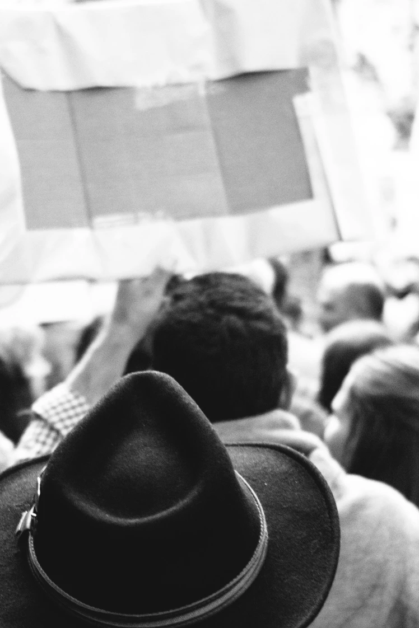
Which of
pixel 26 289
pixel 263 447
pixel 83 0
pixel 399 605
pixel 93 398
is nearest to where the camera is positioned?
pixel 263 447

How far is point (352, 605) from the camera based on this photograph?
2953 millimetres

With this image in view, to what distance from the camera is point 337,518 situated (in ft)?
6.22

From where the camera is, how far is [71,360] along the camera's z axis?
7.54m

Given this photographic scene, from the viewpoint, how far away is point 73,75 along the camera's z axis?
3.80 m

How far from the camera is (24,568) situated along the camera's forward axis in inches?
72.8

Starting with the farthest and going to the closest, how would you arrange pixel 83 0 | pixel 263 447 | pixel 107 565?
pixel 83 0 > pixel 263 447 > pixel 107 565

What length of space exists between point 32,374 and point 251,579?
4250 millimetres

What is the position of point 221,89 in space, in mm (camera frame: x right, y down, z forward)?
(30, -577, 3931)

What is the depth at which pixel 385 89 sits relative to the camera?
71.8 ft

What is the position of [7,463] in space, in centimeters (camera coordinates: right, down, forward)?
(-56, 41, 414)

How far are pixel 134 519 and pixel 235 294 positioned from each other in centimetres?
139

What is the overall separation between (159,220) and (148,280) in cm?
16

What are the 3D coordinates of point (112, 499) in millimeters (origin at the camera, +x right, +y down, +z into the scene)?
(-111, 214, 1723)

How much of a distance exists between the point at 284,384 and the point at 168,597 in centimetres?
148

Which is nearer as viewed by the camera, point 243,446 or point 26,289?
point 243,446

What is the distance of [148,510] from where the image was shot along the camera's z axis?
1.71 meters

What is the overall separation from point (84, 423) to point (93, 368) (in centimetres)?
194

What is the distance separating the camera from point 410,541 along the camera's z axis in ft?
9.94

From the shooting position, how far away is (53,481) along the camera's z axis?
1738mm

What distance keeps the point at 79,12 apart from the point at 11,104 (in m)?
0.30

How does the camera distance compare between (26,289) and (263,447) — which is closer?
(263,447)

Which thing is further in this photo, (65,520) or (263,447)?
(263,447)
